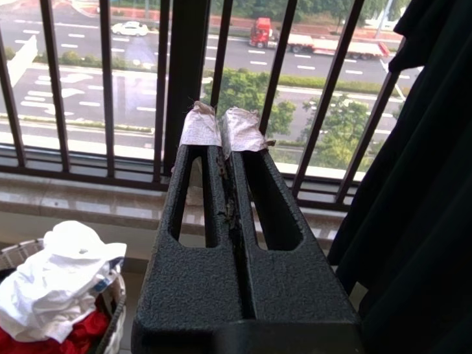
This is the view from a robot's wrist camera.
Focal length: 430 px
Question: The white garment located at (48, 292) less wide than 30 cm?
Answer: Yes.

